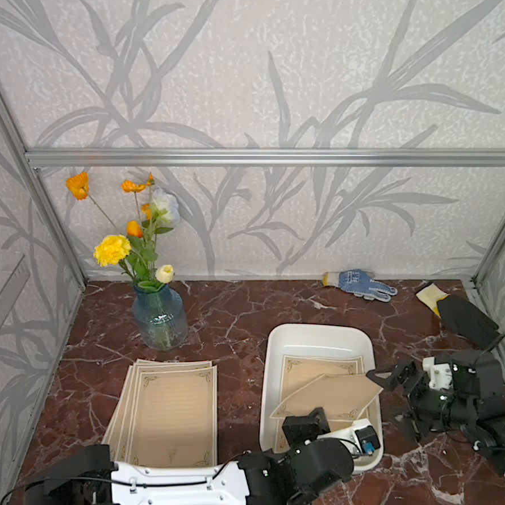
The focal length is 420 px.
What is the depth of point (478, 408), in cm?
59.3
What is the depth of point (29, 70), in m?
0.834
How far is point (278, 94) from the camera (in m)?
0.878
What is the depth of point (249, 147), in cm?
96.5
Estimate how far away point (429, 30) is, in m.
0.792
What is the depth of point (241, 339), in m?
1.100
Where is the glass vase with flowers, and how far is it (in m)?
(161, 319), 0.997 m
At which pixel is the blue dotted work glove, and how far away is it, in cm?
(353, 281), 120.3 cm
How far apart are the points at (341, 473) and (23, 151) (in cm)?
93.9
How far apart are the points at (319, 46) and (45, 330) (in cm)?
92.5
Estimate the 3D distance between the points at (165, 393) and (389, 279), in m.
0.713
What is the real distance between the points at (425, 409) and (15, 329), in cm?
89.0
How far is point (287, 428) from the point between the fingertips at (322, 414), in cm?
11.3
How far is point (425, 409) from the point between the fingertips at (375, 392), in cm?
11.6
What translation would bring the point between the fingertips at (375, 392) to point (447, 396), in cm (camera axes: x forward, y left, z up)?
-11.9, -8.1, 1.6
